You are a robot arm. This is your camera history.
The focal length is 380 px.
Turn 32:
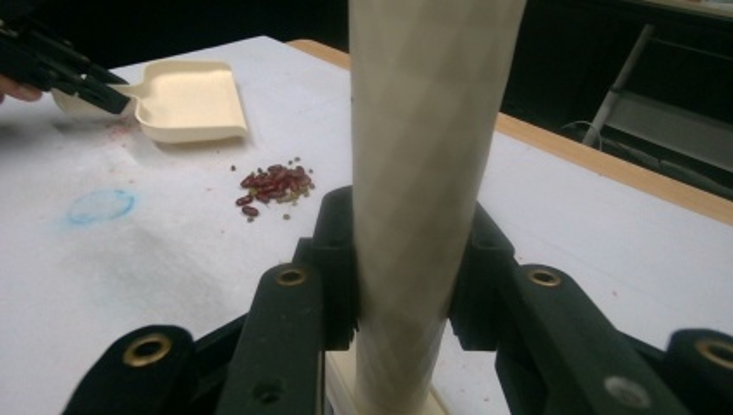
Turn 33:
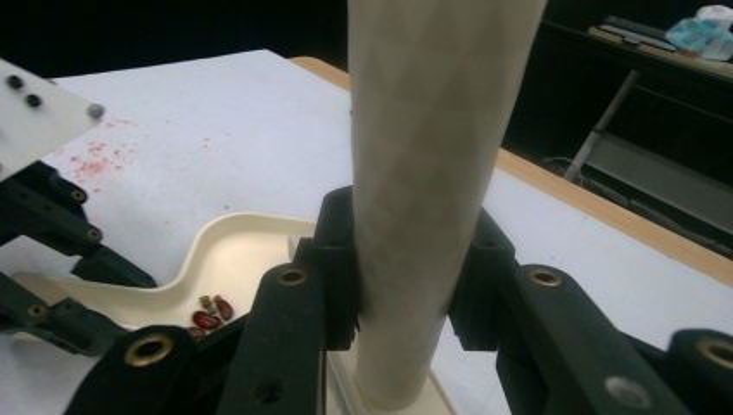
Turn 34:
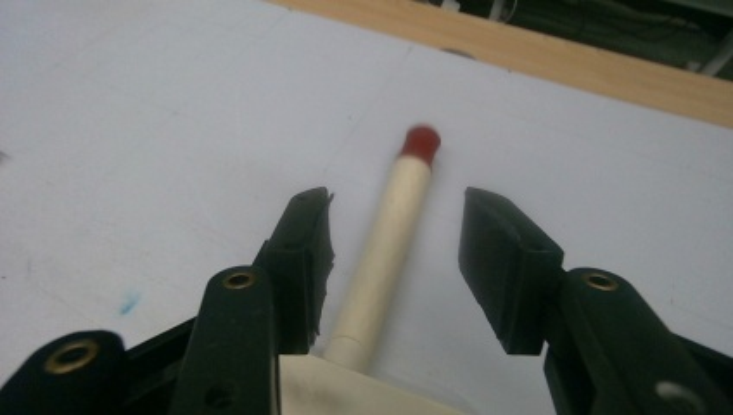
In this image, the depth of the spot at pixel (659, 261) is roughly 0.20 meters.
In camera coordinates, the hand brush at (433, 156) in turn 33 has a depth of 0.06 meters.
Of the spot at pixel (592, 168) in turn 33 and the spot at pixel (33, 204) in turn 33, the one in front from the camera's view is the spot at pixel (33, 204) in turn 33.
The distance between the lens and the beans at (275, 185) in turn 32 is 0.35 meters.
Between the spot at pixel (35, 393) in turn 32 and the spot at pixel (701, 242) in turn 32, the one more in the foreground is the spot at pixel (35, 393) in turn 32.
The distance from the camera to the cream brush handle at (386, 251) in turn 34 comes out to 0.19 meters.
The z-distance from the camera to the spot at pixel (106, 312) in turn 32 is 0.24 meters.
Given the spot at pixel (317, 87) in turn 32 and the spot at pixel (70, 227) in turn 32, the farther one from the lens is the spot at pixel (317, 87) in turn 32.
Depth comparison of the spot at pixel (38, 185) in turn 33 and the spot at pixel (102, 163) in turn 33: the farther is the spot at pixel (102, 163) in turn 33.
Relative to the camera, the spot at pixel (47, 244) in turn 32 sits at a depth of 0.28 meters.
